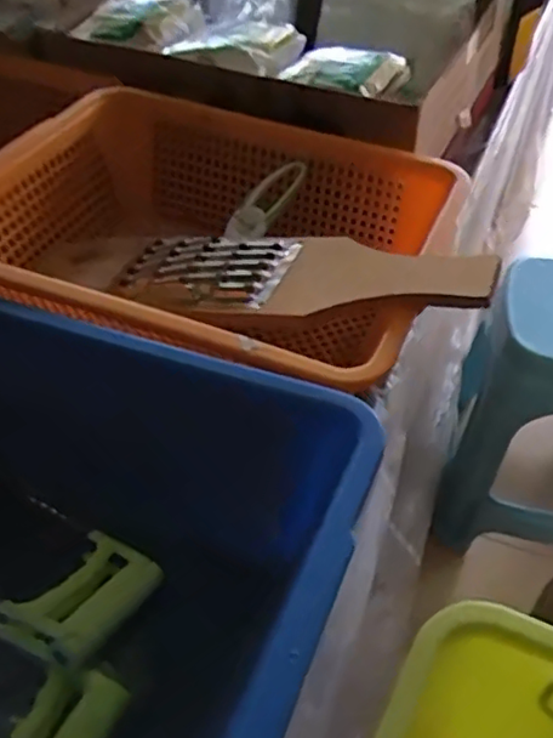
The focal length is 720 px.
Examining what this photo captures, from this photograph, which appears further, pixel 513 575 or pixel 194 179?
pixel 513 575

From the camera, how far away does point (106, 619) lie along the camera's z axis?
42.1 cm

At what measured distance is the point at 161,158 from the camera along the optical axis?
0.706 meters

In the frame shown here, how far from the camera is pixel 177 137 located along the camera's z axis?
0.693 metres

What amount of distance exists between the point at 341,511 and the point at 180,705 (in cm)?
14.9

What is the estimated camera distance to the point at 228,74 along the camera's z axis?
2.285 ft

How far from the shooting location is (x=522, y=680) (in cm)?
76.3

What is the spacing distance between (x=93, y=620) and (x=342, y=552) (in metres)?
0.157

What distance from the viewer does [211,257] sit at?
0.549 m

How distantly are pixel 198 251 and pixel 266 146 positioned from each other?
6.37 inches

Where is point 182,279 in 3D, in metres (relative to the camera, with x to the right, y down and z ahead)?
(-0.069, -0.067, 0.540)

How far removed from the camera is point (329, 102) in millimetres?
660

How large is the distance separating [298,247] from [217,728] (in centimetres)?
32.4

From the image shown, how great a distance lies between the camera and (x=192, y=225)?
0.722 metres

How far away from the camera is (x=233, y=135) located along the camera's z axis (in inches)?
26.22

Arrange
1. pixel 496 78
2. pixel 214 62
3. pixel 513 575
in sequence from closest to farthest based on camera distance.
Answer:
pixel 214 62 < pixel 496 78 < pixel 513 575

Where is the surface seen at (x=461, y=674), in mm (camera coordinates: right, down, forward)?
(201, 330, 775)

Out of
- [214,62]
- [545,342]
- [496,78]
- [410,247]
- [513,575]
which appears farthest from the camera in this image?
[513,575]

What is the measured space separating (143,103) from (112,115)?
33mm

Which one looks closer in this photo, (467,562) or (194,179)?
(194,179)

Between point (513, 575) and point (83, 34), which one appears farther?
point (513, 575)

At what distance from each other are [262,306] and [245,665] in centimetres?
22.7

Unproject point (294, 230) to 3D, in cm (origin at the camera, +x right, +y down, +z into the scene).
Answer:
(1.7, -13.4, 68.2)
